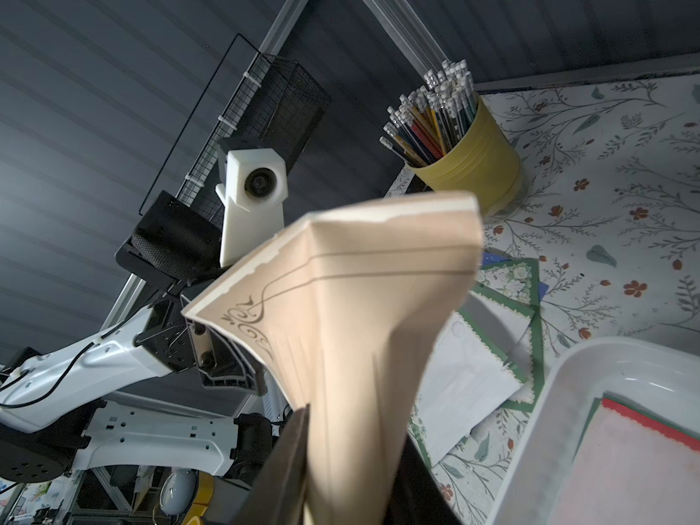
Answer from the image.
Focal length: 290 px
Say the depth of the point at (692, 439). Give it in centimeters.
23.1

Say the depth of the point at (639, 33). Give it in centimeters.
37.4

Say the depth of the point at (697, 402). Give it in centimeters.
23.5

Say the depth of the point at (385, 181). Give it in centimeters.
72.5

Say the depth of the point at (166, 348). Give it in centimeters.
26.9

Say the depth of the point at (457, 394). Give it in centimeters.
37.9

